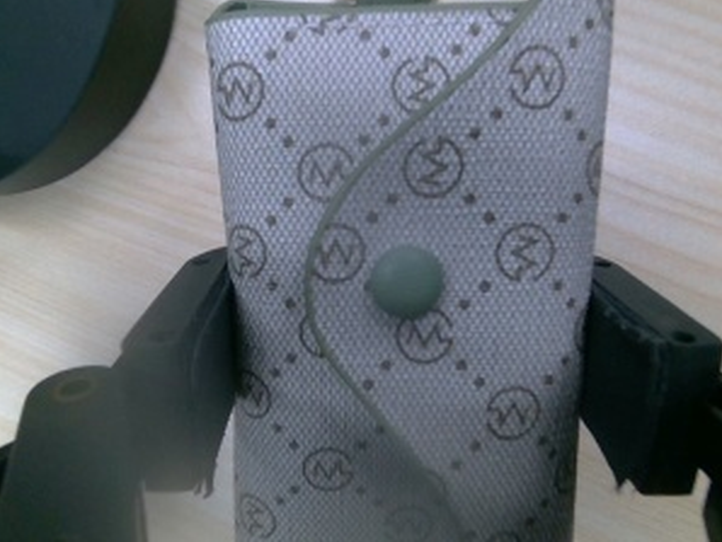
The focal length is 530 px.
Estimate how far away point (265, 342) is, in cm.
8.2
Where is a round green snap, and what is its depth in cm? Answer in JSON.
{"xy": [408, 274], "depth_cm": 7.4}
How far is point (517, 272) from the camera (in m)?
0.07
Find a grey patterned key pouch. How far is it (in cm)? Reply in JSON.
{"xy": [410, 112], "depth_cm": 7.1}
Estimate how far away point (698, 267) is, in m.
0.16
